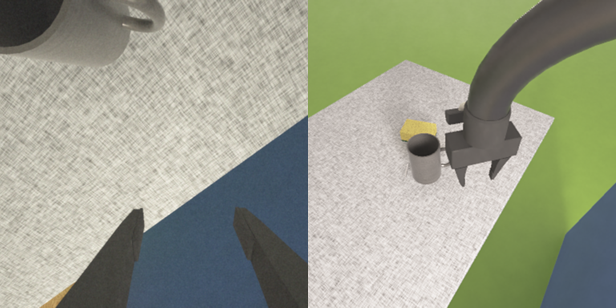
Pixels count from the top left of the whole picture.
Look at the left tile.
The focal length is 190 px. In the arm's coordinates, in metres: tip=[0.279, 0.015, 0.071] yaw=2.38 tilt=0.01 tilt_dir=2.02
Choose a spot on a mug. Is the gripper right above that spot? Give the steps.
Mug: pixel (68, 33)
Spot straight below the gripper: (180, 151)
Error right in the image ≈ -0.063 m
Error up in the image ≈ 0.106 m
Image right, in the arm's axes = (cos(yaw), sin(yaw)) = (cos(2.38), sin(2.38)) = (-0.724, 0.690)
Image up, in the arm's axes = (-sin(yaw), cos(yaw)) = (-0.690, -0.724)
Move = error right × image right + error up × image up = -0.063 × (-0.724, 0.690) + 0.106 × (-0.690, -0.724) = (-0.028, -0.120) m
Goal = tip + move = (0.279, 0.015) + (-0.028, -0.120) = (0.251, -0.105) m
Distance to move = √((-0.028)² + (-0.120)²) = 0.123 m
Lined up (within 0.02 m)? 0.123 ≥ 0.02, so no
